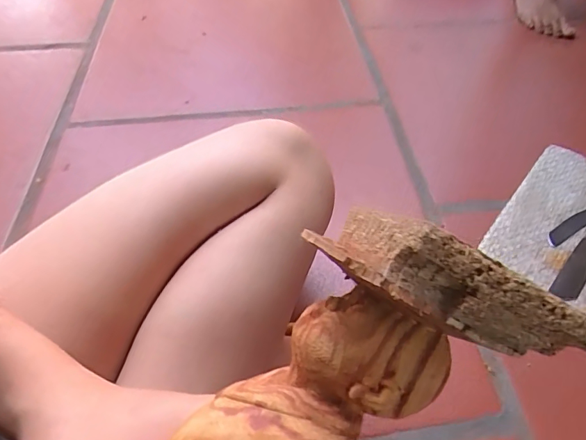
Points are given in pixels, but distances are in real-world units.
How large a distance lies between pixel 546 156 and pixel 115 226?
60.1cm

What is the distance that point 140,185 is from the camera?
377 mm

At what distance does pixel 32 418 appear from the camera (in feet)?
0.612

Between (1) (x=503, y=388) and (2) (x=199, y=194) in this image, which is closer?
(2) (x=199, y=194)

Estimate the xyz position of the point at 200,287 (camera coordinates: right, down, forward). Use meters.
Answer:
(-0.066, 0.049, 0.332)

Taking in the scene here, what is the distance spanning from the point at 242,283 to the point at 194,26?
775mm

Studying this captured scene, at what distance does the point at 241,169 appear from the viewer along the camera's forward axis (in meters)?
0.378

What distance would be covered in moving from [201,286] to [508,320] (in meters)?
0.246

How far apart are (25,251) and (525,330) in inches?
13.05

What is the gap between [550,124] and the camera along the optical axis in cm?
121.8

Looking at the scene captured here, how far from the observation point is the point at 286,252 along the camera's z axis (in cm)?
34.1

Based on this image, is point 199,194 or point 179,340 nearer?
point 179,340

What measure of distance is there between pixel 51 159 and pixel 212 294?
0.472 m

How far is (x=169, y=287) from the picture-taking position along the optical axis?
0.332 metres

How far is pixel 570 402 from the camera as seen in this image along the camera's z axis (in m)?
0.398

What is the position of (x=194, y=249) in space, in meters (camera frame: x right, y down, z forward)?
(-0.074, 0.022, 0.347)

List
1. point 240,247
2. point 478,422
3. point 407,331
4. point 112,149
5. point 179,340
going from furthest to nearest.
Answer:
point 112,149
point 478,422
point 240,247
point 179,340
point 407,331

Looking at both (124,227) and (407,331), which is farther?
(124,227)

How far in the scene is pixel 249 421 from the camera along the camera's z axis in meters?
0.136

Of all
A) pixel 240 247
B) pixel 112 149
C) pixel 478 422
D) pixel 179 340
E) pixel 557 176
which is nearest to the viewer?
pixel 179 340

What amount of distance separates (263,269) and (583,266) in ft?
1.334

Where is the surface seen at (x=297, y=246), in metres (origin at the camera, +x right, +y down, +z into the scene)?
(0.003, 0.020, 0.342)

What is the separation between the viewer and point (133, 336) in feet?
1.043
